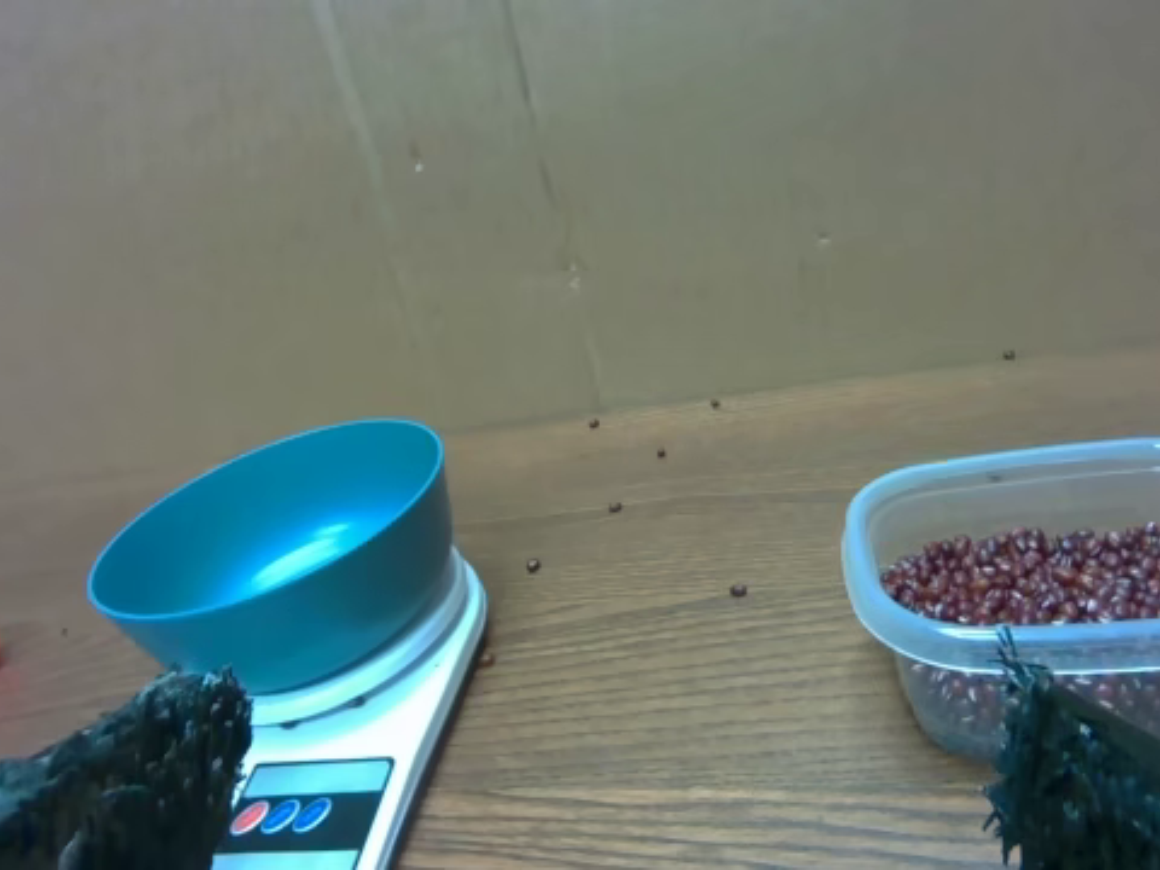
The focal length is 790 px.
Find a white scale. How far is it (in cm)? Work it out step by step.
Pixel: (344, 733)
Endpoints: (290, 691), (436, 750)
Size in the image = √((436 - 290)² + (750 - 691)²) = 157 px
True size ≈ 7.0 cm
Distance = focal length × true size / size in the image = 790 × 7.0 / 157 = 35.2 cm
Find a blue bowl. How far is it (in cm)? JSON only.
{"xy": [329, 523], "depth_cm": 45.6}
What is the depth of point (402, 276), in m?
0.635
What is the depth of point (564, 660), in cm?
38.8
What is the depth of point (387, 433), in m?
0.438
